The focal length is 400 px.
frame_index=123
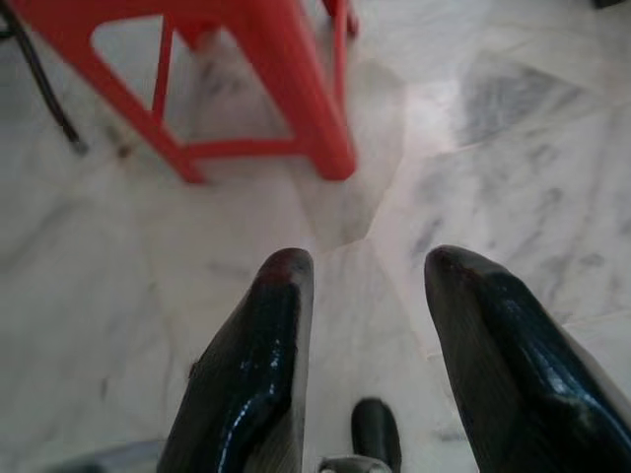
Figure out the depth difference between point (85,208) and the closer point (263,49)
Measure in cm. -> I'd say 44.8 centimetres.
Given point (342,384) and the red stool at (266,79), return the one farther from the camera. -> Farther: point (342,384)
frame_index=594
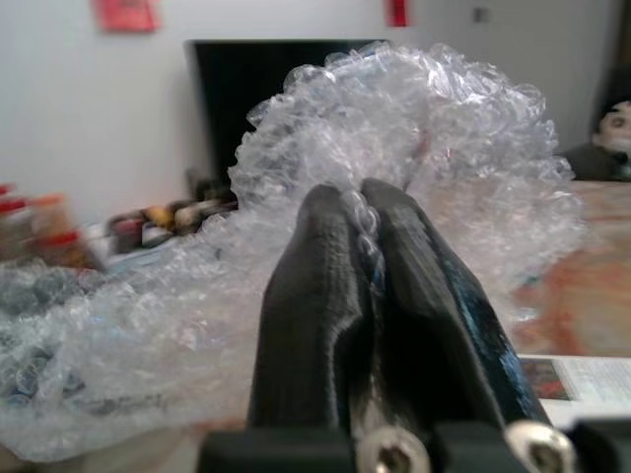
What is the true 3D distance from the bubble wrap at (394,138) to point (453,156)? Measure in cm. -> I'd say 1.9 centimetres.
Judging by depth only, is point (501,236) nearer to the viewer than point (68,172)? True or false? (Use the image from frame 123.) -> true
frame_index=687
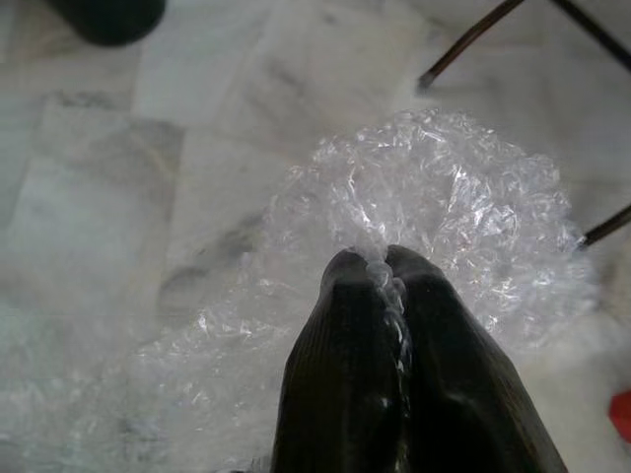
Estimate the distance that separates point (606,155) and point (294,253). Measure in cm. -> Roughly 93.6 centimetres in a straight line.
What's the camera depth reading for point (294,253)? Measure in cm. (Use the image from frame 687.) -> I'd estimate 12.5 centimetres.
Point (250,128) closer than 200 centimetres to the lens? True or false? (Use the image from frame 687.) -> true
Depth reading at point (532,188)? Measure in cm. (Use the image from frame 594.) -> It's roughly 11.7 centimetres from the lens.
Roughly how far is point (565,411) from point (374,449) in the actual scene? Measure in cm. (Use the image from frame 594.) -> They're about 34.3 centimetres apart.
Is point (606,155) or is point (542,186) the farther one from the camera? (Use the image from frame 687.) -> Point (606,155) is further away.
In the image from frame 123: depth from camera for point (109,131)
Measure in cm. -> Roughly 86.3 centimetres from the viewpoint.
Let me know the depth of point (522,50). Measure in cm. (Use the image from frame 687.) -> I'd estimate 85.9 centimetres.
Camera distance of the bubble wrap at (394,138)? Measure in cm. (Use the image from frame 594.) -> Roughly 11.2 centimetres from the viewpoint.
